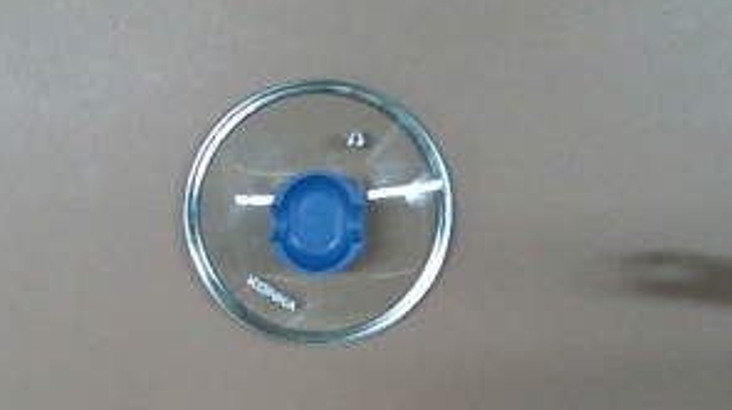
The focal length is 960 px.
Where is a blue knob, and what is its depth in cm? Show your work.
Location: (320, 211)
Endpoints: (319, 171), (319, 272)
Apparent span = 272 − 171 = 101 px
Actual span ≈ 6.0 cm
Depth = focal length × actual span ÷ apparent span = 960 × 6.0 ÷ 101 = 57.0 cm
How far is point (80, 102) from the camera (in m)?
0.616
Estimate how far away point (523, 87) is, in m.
0.606
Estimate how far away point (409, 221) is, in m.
0.622
